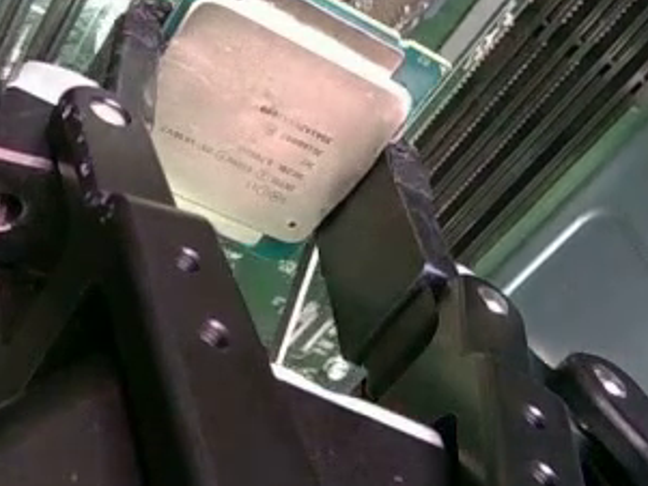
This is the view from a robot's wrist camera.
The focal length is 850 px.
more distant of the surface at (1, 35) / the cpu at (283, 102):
The surface at (1, 35)
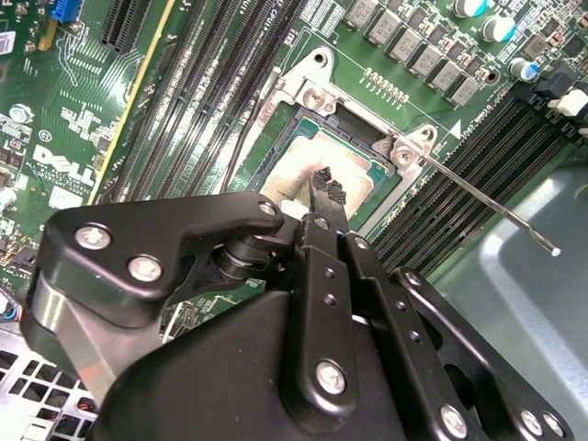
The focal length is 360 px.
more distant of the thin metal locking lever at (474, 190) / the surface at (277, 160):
The surface at (277, 160)
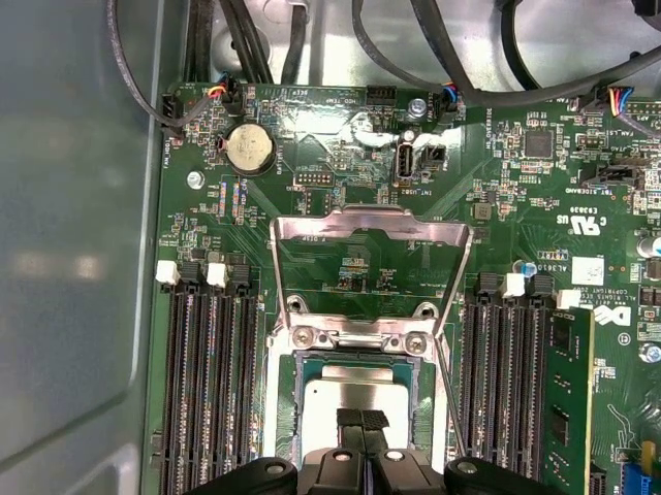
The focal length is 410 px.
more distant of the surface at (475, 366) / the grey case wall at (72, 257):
The surface at (475, 366)
